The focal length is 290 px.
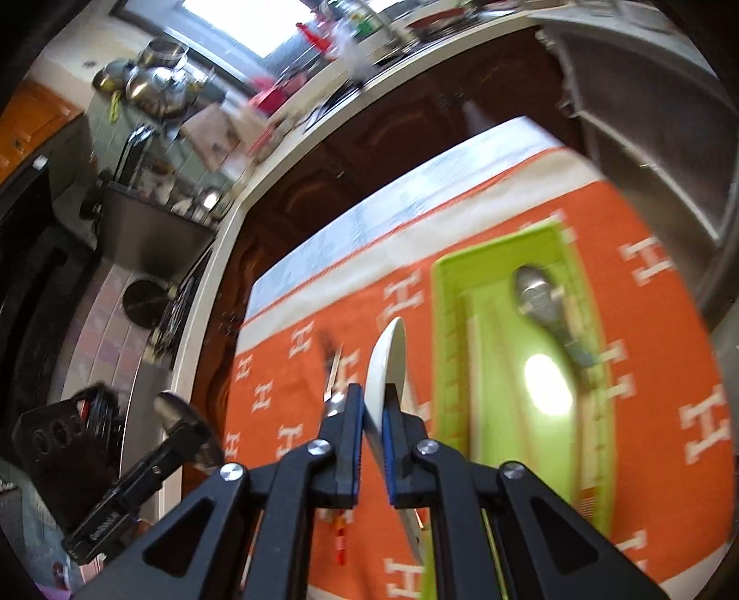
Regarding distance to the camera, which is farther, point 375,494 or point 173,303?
point 173,303

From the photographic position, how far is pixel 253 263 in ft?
2.625

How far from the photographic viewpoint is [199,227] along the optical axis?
0.750 meters

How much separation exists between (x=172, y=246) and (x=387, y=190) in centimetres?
81.2

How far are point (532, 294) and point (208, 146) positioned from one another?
3.527 feet

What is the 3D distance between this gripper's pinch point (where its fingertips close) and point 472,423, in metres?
0.119

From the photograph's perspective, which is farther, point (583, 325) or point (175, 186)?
point (175, 186)

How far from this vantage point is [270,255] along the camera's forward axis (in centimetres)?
87.1

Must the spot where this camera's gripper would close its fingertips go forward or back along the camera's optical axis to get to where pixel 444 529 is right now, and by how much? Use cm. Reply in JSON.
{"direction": "back", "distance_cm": 8.1}

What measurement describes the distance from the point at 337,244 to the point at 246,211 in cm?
54.5

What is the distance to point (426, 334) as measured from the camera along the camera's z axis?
0.274 m

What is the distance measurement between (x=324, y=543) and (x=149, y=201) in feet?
3.061

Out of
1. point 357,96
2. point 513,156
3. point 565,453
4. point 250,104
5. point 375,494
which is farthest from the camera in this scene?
point 250,104

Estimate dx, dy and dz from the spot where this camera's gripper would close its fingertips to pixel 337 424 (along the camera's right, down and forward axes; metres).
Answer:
(-0.012, 0.001, -0.036)

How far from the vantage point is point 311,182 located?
0.770 meters

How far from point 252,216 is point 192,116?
49.8 centimetres

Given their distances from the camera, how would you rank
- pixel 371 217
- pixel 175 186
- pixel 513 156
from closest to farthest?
pixel 513 156 → pixel 371 217 → pixel 175 186

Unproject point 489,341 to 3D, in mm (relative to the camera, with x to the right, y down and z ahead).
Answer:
(102, 20, 226)

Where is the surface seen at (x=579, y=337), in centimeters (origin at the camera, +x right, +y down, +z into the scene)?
(16.0, 1.5, 17.4)

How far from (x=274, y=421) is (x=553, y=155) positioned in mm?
511

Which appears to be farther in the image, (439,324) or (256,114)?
(256,114)

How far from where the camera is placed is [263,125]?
1002 millimetres

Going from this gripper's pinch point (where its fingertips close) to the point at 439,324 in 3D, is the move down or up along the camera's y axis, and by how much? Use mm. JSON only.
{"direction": "up", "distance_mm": 32}

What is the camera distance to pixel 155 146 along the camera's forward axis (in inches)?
26.55

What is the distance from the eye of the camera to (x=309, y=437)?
12.33 inches

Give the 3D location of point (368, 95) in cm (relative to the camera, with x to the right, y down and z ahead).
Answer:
(-0.4, -56.7, 55.6)

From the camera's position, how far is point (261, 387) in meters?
0.424
